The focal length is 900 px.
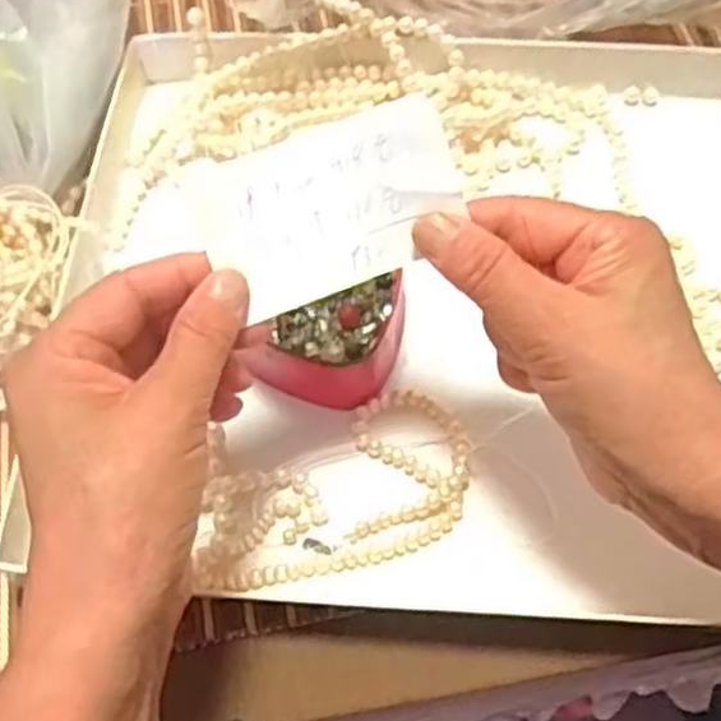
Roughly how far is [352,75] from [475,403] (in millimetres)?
202

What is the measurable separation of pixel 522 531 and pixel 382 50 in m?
0.257

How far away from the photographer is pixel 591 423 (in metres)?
0.280

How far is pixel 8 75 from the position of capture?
0.424 metres

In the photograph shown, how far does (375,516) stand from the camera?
0.373 meters

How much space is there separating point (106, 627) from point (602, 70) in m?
0.388

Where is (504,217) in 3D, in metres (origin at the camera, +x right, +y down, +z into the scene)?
(0.049, -0.048, 0.307)

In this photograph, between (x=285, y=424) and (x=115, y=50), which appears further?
(x=115, y=50)

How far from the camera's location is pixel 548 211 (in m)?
0.304

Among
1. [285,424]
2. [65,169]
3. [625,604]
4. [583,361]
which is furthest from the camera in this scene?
[65,169]

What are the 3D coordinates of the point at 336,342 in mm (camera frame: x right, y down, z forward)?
(-11, -8, 393)

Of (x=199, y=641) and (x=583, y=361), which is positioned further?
(x=199, y=641)

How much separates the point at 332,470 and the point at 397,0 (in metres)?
0.289

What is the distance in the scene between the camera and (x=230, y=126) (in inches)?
18.63

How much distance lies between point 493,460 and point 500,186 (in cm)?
15.1

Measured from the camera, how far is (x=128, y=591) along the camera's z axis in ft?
0.833

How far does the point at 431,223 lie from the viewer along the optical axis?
30.5cm

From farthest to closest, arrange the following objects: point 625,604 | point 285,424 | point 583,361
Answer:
point 285,424 > point 625,604 > point 583,361

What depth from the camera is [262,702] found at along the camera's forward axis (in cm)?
34.6

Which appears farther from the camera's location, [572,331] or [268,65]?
[268,65]

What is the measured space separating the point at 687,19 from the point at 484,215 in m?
0.282

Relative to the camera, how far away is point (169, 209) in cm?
45.6

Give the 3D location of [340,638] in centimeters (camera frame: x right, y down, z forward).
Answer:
(-0.8, 11.1, 35.8)
